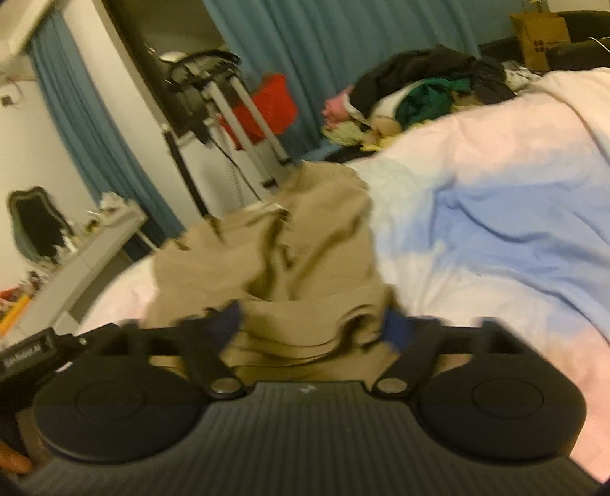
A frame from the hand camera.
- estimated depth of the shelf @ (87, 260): 1065 mm
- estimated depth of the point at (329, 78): 1170 mm
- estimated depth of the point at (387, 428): 45 mm
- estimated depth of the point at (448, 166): 256 mm
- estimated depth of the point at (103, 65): 1174 mm
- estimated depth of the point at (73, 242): 1199 mm
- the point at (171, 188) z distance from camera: 1634 mm
